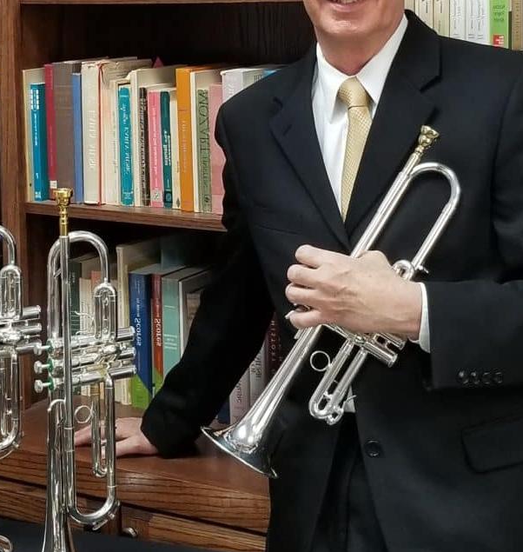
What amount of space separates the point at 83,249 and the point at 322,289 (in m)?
1.11

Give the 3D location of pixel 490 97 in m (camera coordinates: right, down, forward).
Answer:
(0.29, -0.22, 1.64)

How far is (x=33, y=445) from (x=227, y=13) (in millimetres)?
943

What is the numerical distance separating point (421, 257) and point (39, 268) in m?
1.10

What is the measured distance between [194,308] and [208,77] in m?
0.42

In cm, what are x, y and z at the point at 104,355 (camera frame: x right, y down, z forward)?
(-21, 10, 171)

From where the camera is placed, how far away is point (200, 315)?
78.5 inches

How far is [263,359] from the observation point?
2.33 metres

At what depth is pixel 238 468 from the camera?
2.16 m

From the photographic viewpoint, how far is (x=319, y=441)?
173cm

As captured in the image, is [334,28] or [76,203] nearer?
[334,28]

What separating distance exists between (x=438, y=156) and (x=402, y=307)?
0.22 meters

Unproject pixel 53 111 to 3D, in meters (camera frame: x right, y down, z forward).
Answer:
(-0.39, -0.30, 2.39)

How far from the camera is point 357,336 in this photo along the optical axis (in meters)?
1.61

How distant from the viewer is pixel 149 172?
2333mm

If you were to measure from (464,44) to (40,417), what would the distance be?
116 cm

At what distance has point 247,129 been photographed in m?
1.84

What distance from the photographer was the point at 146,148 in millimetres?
2326

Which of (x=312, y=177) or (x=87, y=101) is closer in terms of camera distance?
(x=312, y=177)

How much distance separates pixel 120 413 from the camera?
96.3 inches

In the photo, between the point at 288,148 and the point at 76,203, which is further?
the point at 76,203
